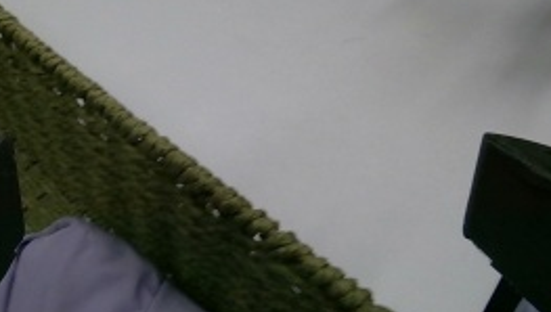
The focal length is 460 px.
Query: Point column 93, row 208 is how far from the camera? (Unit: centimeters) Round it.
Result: Maybe 23 centimeters.
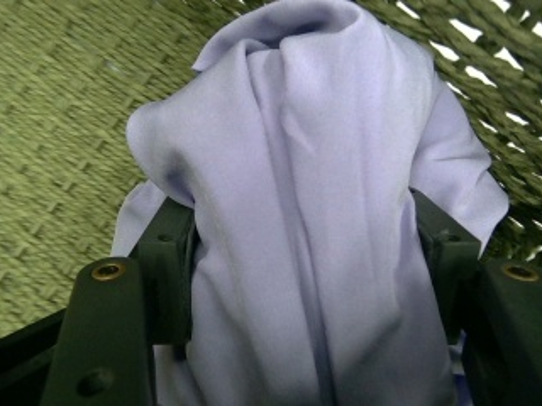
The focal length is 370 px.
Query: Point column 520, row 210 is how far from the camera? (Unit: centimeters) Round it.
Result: Maybe 15 centimeters.
